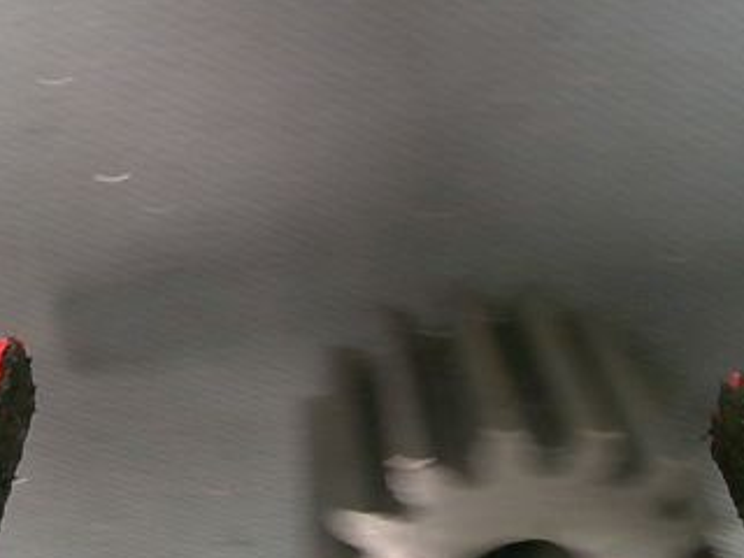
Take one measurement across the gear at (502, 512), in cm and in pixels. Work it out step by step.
Actual size ≈ 3.6 cm
Opposite edges: (319, 520), (695, 505)
Size in the image = √((695 − 319)² + (520 − 505)²) = 376 px
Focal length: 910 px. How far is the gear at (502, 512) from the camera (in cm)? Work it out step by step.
Distance from the camera = focal length × actual size / size in the image = 910 × 3.6 / 376 = 8.7 cm
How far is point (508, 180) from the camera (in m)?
0.096
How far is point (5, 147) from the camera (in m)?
0.093
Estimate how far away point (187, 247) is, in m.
0.099
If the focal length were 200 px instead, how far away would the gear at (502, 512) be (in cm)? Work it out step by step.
Distance from the camera = focal length × actual size / size in the image = 200 × 3.6 / 376 = 1.9 cm
